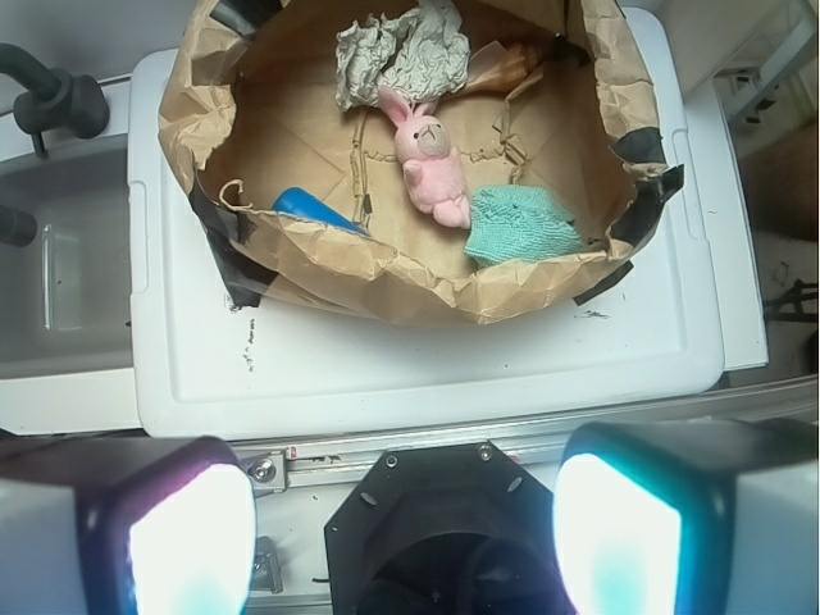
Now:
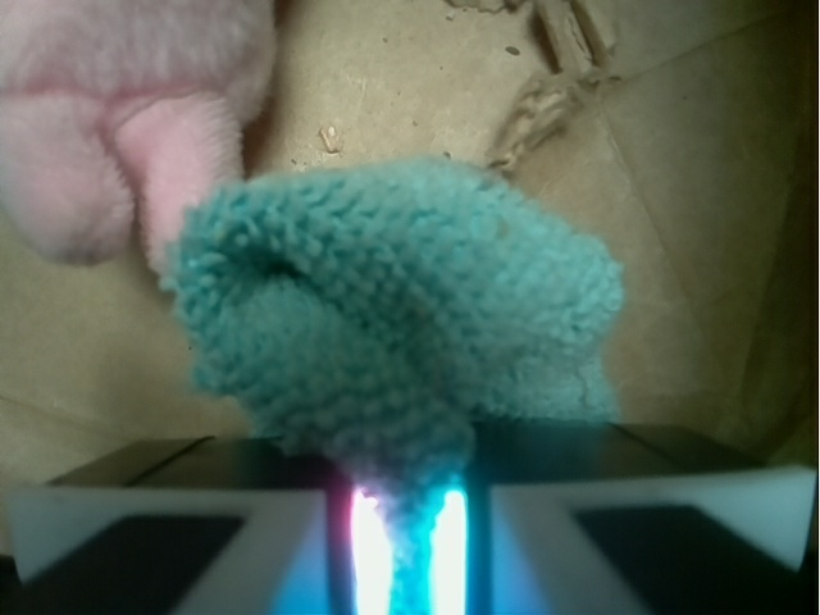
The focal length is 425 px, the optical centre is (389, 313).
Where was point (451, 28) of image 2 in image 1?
[490, 163]
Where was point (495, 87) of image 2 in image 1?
[504, 171]
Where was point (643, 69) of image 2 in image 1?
[533, 154]
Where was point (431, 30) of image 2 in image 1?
[486, 165]
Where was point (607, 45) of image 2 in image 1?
[524, 153]
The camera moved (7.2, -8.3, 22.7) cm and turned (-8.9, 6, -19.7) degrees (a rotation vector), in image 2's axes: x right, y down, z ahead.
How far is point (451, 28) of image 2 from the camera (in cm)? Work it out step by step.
Match in image 1: (490, 163)
Lens distortion: too large to triangulate
Depth ≈ 6.2 cm
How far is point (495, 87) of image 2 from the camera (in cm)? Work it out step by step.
Match in image 1: (504, 171)
Lens distortion: small
Without the rotation = (504, 171) rotated by (8.9, -6, 19.7) degrees = (517, 142)
Disparity in y = 142 − 87 = 55 px
Pixels from centre = 142 − 313 = -171 px
Depth = (focal length × move down − pixels from centre × move ahead) ÷ disparity = (425 × (-8.3) − (-171) × 22.7) ÷ 55 = (-3527.5 − (-3881.7)) ÷ 55 = 354.2 ÷ 55 = 6.4 cm
